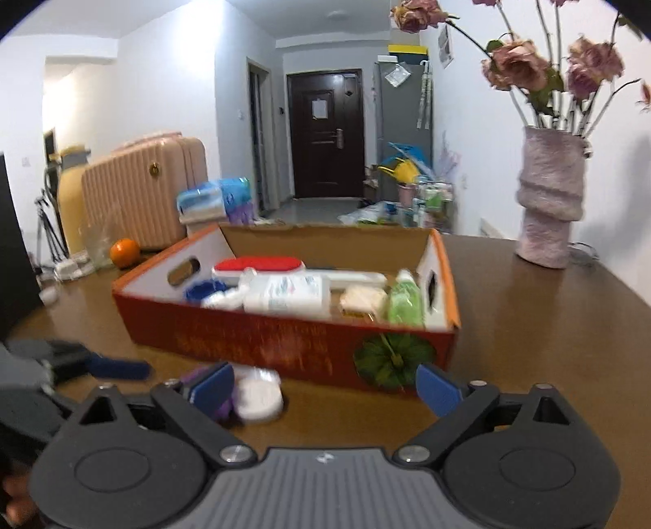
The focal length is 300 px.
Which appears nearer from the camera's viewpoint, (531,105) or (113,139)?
(531,105)

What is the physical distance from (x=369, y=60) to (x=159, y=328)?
16.042ft

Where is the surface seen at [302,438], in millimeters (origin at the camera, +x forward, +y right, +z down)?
(197, -18, 101)

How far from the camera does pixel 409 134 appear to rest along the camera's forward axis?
2577mm

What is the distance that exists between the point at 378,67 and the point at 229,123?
1.58 metres

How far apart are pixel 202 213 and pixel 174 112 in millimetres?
2739

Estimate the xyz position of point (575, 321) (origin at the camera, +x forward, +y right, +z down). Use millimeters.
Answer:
(288, 316, 34)

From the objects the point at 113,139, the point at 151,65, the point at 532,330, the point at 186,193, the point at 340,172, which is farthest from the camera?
the point at 340,172

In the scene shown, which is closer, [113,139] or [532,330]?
[532,330]

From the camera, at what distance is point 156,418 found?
76mm

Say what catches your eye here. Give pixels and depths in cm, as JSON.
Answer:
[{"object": "orange", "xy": [124, 252], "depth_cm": 49.6}]

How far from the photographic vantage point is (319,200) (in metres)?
4.73

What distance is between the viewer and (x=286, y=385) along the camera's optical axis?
24.2 cm

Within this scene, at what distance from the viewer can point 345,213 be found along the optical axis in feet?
12.89

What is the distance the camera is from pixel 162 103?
2.25 metres

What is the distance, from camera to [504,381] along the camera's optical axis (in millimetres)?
226

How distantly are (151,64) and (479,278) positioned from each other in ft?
11.56

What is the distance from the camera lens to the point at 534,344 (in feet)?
0.86
